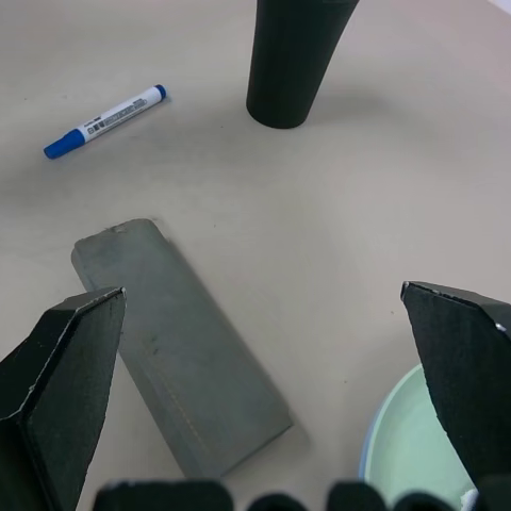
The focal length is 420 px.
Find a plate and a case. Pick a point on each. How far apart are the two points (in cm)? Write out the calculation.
Plate: at (413, 458), depth ≈ 21.1 cm
Case: at (178, 361), depth ≈ 22.2 cm
Difference across the image ≈ 12.9 cm
Depth difference = 22.2 - 21.1 = 1.1 cm
Total distance = sqrt(difference across the image^2 + depth difference^2) = sqrt(12.9^2 + 1.1^2) = 12.9 cm
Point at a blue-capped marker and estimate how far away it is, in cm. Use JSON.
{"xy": [104, 120], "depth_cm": 35.4}
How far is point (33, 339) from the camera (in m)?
0.071
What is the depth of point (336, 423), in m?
0.231
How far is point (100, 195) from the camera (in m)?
0.315
